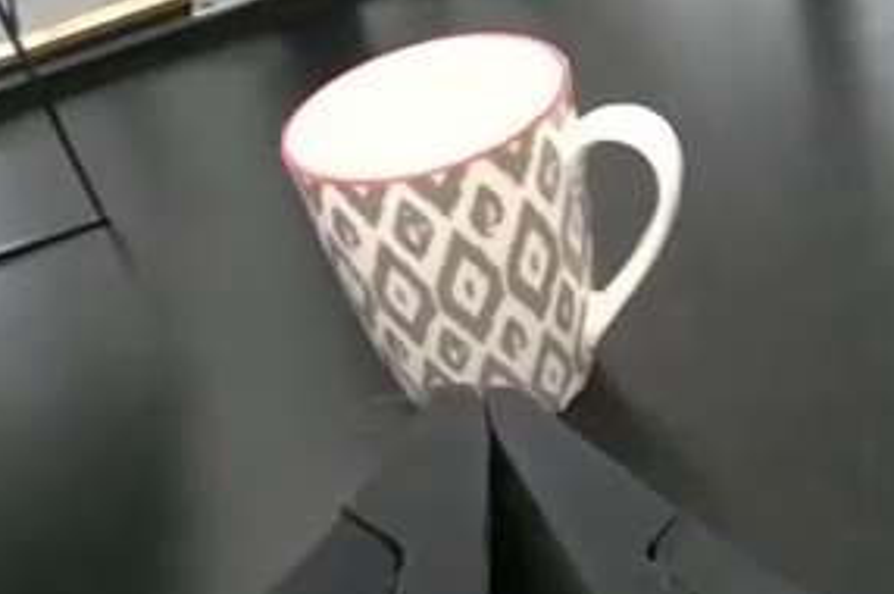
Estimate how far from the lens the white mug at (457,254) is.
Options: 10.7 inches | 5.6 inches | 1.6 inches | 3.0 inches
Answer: 10.7 inches
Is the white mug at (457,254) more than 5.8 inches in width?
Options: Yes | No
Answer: No
